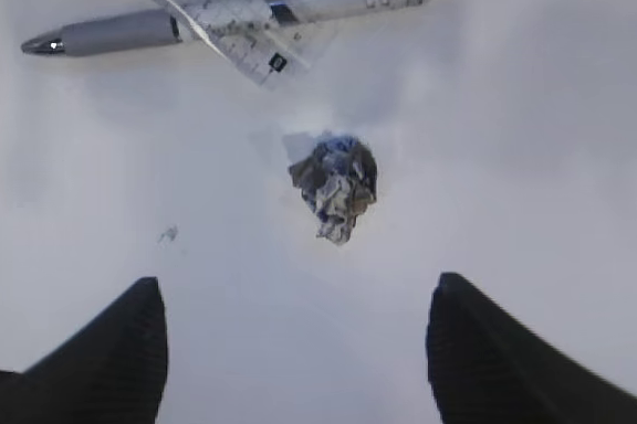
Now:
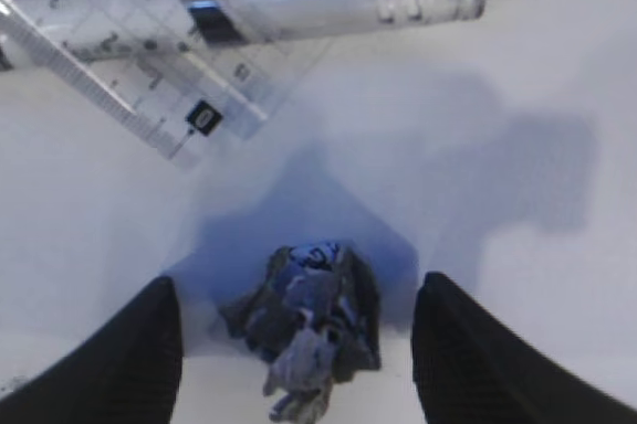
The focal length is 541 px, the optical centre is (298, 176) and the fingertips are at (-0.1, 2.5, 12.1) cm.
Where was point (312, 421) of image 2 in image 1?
[340, 238]
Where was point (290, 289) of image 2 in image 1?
[325, 160]
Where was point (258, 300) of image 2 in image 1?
[308, 164]
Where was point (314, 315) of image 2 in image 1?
[339, 172]
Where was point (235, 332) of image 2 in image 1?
[296, 182]
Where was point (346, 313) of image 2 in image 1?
[357, 171]
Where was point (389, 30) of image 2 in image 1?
[373, 12]
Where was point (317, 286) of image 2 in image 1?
[341, 160]
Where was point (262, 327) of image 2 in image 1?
[310, 178]
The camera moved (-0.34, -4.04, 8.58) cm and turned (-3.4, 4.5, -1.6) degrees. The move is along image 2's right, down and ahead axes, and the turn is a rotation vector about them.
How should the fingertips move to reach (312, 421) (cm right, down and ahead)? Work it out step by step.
Match in image 1: (340, 238)
Lens distortion: small
Without the rotation = (340, 238) rotated by (3.4, -4.5, 1.6) degrees = (296, 206)
Parallax in y = 206 - 421 = -215 px
Pixels from centre = 206 - 176 = 30 px
Depth = (focal length · move down - pixels from centre · move ahead) / parallax = (541 · (-4.04) - 30 · 8.58) / (-215) = (-2185.64 - 257.4) / (-215) = -2443.04 / (-215) = 11.4 cm
Right of the camera = (x - centre x) · depth / focal length = (312 - 298) · 11.4 / 541 = 0.3 cm
Down from the camera = (y - centre y) · depth / focal length = (421 - 176) · 11.4 / 541 = 5.2 cm
Offset = (right, down, depth) - fingertips = (0.3, 5.2, 11.4) - (-0.1, 2.5, 12.1) = (0.4, 2.7, -0.7) cm
Between the fingers? no
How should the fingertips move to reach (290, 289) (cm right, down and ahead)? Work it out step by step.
Match in image 1: (325, 160)
Lens distortion: small
Without the rotation = (325, 160) rotated by (3.4, -4.5, 1.6) degrees = (283, 128)
Parallax in y = 128 - 289 = -161 px
Pixels from centre = 128 - 176 = -48 px
Depth = (focal length · move down - pixels from centre · move ahead) / parallax = (541 · (-4.04) - (-48) · 8.58) / (-161) = (-2185.64 - (-411.84)) / (-161) = -1773.8 / (-161) = 11.0 cm
Right of the camera = (x - centre x) · depth / focal length = (290 - 298) · 11.0 / 541 = -0.2 cm
Down from the camera = (y - centre y) · depth / focal length = (289 - 176) · 11.0 / 541 = 2.3 cm
Offset = (right, down, depth) - fingertips = (-0.2, 2.3, 11.0) - (-0.1, 2.5, 12.1) = (-0.1, -0.2, -1.1) cm
Between the fingers? yes
